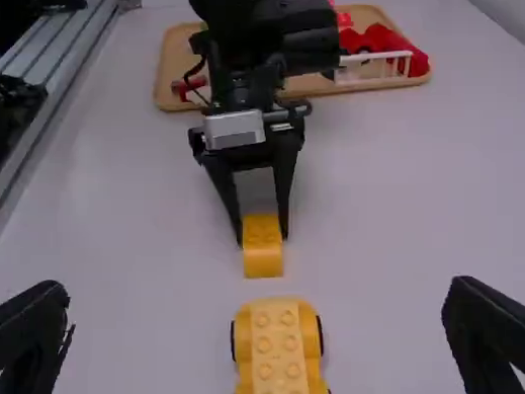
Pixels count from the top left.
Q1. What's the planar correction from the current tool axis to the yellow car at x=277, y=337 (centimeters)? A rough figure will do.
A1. Just 1 centimeter right and 14 centimeters down.

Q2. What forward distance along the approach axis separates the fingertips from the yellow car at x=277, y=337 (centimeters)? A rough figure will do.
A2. Close to 10 centimeters.

